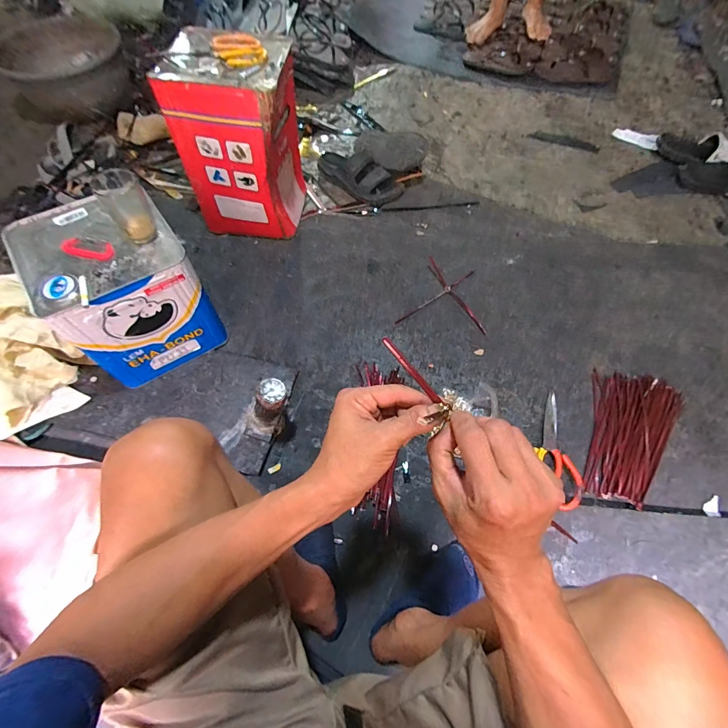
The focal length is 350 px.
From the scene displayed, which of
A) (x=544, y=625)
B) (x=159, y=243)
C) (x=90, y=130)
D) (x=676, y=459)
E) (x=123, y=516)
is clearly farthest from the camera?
(x=90, y=130)

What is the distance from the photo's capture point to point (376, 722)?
37.8 cm

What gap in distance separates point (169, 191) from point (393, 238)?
0.658 metres

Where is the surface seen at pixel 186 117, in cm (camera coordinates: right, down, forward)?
(-34.3, -47.7, 67.8)

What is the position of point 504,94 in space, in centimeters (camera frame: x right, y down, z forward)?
(50.2, -96.3, 125.0)

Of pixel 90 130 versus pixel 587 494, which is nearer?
pixel 587 494

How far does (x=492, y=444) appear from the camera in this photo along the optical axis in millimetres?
249

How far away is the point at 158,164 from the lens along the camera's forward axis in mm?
1050

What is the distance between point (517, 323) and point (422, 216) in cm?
40.3

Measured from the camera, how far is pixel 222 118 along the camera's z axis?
0.674 meters

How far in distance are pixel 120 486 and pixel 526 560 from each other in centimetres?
35.5

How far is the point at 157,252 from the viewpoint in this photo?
588 millimetres

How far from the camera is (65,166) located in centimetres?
102.4

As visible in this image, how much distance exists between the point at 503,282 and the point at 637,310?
0.304 m

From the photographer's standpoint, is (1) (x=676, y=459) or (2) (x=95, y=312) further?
(1) (x=676, y=459)

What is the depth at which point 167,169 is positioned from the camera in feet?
3.455

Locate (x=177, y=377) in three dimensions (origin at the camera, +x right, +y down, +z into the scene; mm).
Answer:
(-408, 29, 767)

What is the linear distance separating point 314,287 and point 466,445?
2.333 feet

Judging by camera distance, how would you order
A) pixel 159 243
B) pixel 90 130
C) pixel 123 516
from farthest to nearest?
pixel 90 130 → pixel 159 243 → pixel 123 516

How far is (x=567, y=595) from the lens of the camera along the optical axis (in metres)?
0.340

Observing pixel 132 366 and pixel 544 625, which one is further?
pixel 132 366

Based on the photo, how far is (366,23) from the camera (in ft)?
4.325

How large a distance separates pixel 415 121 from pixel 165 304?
105.4 cm
